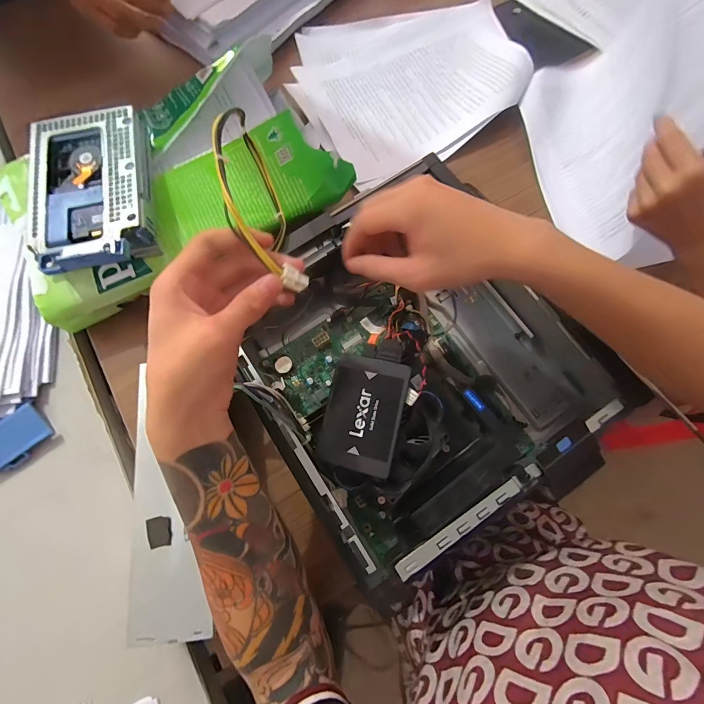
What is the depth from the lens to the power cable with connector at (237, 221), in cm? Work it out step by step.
Edges: (223, 111), (293, 293)
Physical span parallel to the image plane ≈ 16.1 cm
Span in pixels = √((293 − 223)² + (293 − 111)²) = 195 px
Focal length ≈ 350 px
Depth = focal length × physical span ÷ span in pixels = 350 × 16.1 ÷ 195 = 28.9 cm
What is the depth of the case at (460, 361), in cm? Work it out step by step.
Edges: (375, 189), (559, 500)
Physical span parallel to the image plane ≈ 36.6 cm
Span in pixels = √((559 − 375)² + (500 − 189)²) = 361 px
Depth = focal length × physical span ÷ span in pixels = 350 × 36.6 ÷ 361 = 35.5 cm
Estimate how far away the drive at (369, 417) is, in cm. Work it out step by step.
Edges: (375, 358), (349, 471)
Physical span parallel to the image plane ≈ 10.4 cm
Span in pixels = √((375 − 349)² + (471 − 358)²) = 116 px
Depth = focal length × physical span ÷ span in pixels = 350 × 10.4 ÷ 116 = 31.4 cm
